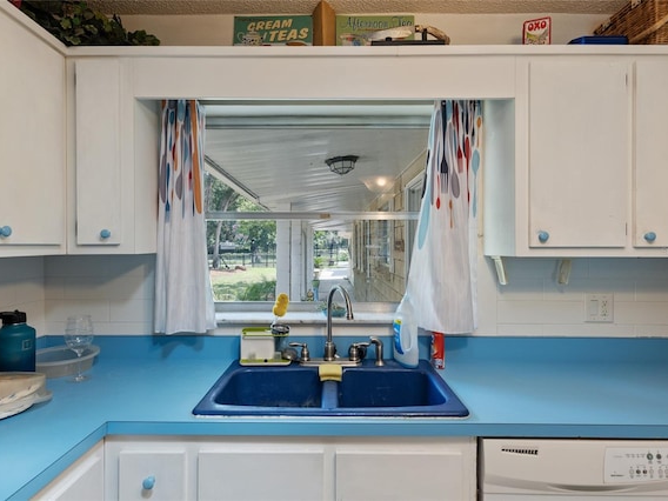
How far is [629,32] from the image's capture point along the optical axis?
1.68 meters

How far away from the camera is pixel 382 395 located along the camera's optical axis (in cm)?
170

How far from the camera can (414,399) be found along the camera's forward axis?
5.55 ft

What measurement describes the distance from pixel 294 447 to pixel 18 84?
54.6 inches

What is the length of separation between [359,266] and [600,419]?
112 centimetres

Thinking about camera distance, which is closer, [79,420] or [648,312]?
[79,420]

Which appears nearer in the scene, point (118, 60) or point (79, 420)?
point (79, 420)

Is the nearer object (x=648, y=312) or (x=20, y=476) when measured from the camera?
(x=20, y=476)

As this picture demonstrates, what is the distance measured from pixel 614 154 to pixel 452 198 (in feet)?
1.89

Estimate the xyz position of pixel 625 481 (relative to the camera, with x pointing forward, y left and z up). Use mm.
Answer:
(1192, -813, -646)

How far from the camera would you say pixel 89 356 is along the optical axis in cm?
162

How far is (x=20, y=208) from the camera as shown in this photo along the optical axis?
129cm

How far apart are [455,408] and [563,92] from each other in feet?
3.86

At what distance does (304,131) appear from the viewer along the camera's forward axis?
6.52 ft

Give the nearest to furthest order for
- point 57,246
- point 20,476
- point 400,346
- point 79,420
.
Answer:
1. point 20,476
2. point 79,420
3. point 57,246
4. point 400,346

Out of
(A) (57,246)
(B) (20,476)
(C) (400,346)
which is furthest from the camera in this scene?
(C) (400,346)

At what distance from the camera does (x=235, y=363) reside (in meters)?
1.76

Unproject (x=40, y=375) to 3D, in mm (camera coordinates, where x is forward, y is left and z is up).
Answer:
(1326, 935, -399)

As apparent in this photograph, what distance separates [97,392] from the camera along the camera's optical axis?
142 cm

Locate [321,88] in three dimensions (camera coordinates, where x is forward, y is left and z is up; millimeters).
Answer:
(1556, 46, 598)

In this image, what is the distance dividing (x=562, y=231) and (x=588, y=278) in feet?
1.50

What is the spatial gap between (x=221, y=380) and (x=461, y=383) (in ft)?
2.90

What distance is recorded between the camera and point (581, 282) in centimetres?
185
